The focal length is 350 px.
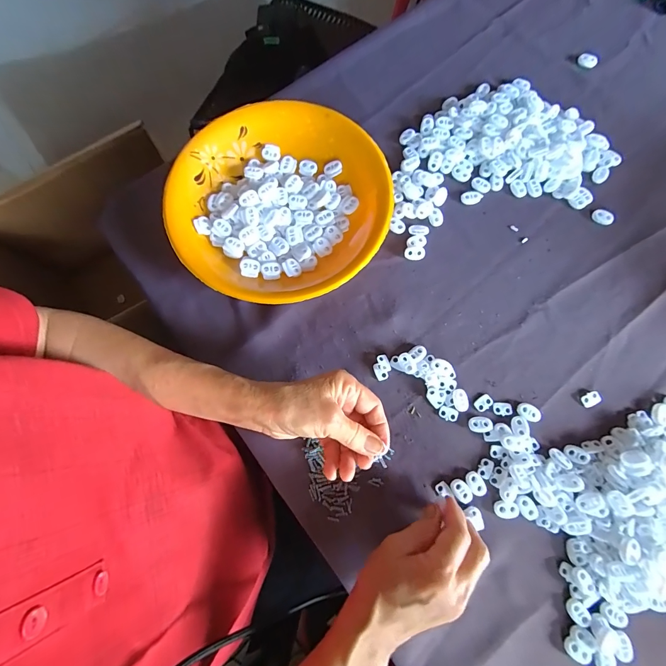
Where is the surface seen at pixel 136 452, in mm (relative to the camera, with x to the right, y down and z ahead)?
(-154, 94, 276)

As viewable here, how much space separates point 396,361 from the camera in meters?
0.370

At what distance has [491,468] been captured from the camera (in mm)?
345

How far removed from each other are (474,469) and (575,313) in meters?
0.203

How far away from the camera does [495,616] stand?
1.038 feet

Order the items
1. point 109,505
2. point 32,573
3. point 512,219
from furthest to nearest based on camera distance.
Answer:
1. point 512,219
2. point 109,505
3. point 32,573

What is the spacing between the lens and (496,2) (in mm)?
498

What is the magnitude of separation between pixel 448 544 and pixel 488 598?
0.106m

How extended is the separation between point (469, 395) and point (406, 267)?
15.4cm

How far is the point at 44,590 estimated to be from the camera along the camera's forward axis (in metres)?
0.183

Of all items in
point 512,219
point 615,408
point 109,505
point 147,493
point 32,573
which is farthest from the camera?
point 512,219

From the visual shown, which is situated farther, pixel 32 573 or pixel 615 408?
pixel 615 408

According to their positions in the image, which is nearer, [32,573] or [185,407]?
[32,573]

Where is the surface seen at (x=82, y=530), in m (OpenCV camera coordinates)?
(-0.151, 0.119, 0.212)

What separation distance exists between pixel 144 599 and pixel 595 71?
2.446 feet

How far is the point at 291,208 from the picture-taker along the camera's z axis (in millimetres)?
404

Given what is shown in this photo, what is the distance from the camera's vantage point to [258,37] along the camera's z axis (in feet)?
2.219

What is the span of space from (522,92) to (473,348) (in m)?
0.343

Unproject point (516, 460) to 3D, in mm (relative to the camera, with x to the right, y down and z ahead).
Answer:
(179, 124, 342)

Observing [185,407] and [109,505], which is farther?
[185,407]

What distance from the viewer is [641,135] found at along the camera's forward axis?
44.0 centimetres

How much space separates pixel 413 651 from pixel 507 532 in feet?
0.445

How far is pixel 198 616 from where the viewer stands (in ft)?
0.947
